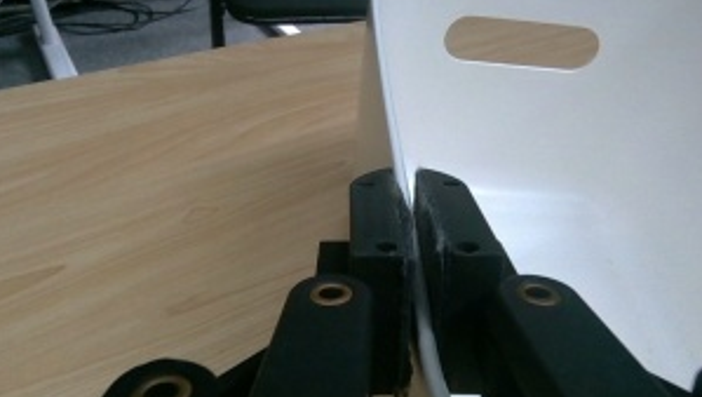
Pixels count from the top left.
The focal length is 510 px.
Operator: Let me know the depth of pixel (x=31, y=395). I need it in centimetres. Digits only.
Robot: 20.7
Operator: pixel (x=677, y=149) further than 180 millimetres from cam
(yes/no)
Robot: yes
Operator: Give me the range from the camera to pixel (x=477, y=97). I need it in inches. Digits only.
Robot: 11.6
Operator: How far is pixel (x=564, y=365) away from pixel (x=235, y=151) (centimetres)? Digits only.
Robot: 30.6
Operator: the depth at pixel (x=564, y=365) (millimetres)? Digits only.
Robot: 58
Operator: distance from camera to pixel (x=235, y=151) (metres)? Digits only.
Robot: 0.342
